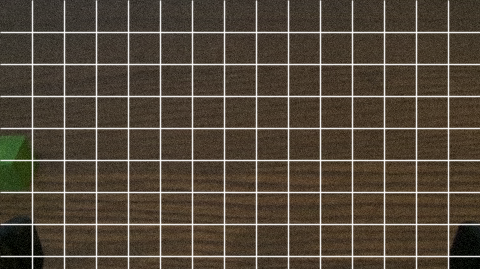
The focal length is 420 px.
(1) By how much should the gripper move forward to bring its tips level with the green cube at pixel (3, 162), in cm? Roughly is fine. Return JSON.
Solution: {"estimate_cm": 14}
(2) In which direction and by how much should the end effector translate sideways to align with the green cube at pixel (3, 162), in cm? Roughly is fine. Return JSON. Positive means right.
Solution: {"right_cm": -16}
